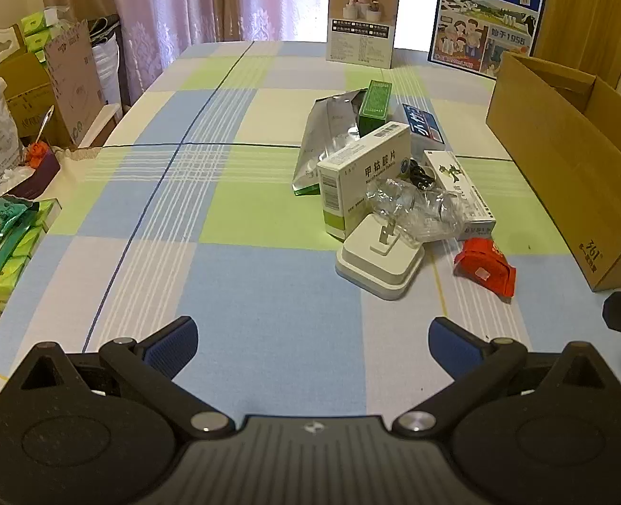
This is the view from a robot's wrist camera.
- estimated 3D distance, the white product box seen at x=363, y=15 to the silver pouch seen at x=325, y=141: 376 millimetres
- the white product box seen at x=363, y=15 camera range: 547 millimetres
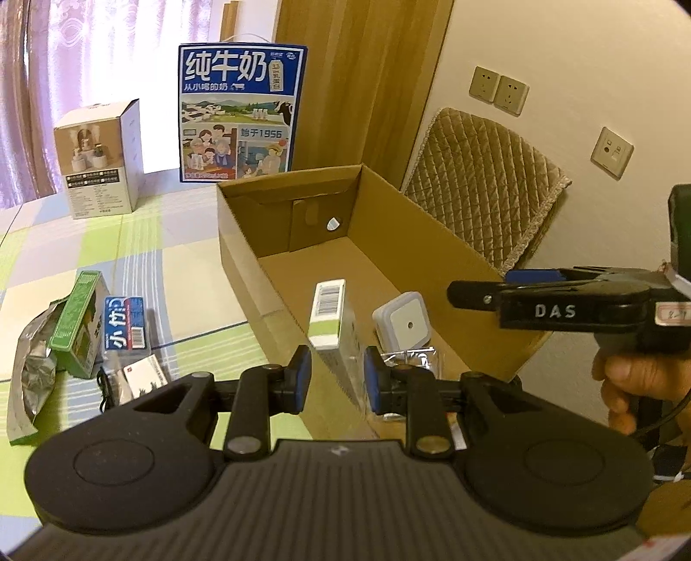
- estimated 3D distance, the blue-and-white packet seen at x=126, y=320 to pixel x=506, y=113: 882 millimetres
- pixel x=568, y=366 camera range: 663 millimetres
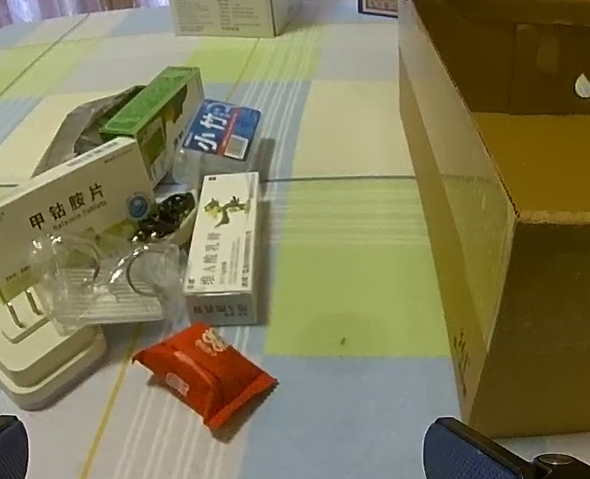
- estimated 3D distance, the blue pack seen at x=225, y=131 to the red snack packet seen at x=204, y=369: 219 millimetres
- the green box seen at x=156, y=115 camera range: 449 millimetres
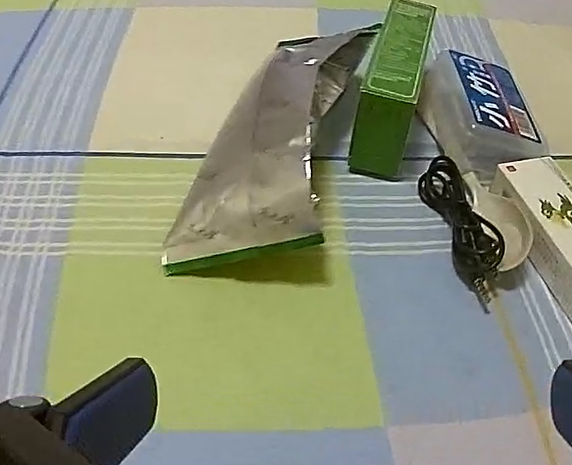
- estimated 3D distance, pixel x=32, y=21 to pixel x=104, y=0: 63 millimetres
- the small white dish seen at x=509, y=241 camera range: 321 millimetres
